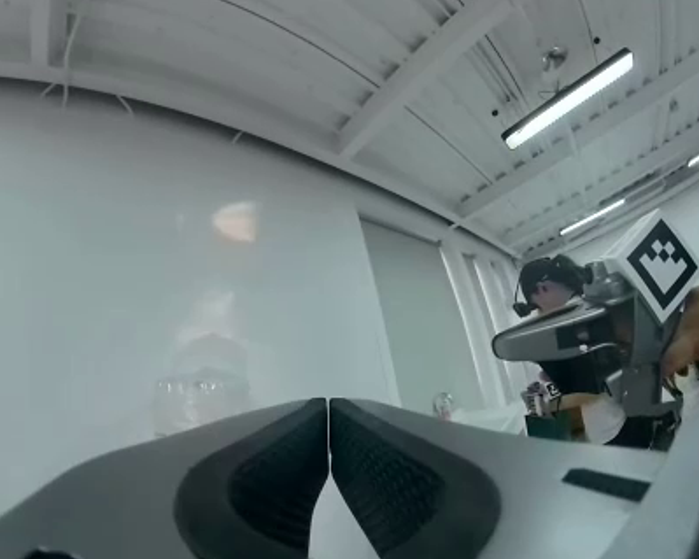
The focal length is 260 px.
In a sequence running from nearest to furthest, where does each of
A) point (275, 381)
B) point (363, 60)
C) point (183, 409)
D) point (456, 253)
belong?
point (183, 409)
point (275, 381)
point (363, 60)
point (456, 253)

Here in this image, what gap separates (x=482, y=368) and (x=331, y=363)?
1.903 metres

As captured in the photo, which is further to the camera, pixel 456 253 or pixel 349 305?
pixel 456 253

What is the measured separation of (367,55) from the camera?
4.232 ft

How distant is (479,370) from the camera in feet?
8.099

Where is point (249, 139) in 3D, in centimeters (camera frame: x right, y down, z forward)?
(-66.6, -94.9, 157.5)

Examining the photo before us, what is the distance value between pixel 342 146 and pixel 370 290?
1040 millimetres

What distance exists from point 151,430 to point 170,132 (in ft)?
4.897

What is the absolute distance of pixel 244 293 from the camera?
114.2 centimetres

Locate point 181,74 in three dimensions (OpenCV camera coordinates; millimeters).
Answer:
(-950, -1179, 1101)

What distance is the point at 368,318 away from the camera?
5.202 feet

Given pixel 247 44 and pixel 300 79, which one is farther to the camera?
pixel 300 79

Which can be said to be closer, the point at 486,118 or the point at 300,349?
the point at 300,349

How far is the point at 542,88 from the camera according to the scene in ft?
5.205

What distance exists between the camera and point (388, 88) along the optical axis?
1463 mm

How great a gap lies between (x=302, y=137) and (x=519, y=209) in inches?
123.24

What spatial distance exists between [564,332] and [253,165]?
5.577 feet

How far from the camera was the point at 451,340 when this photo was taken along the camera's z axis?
2.332 meters

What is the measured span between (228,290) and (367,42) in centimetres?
157.0

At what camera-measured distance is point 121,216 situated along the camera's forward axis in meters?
0.888

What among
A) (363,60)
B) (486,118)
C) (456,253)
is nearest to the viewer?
(363,60)

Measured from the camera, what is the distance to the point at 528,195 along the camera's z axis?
2979 millimetres

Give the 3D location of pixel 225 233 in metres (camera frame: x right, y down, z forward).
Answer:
(-0.606, -0.221, 1.196)
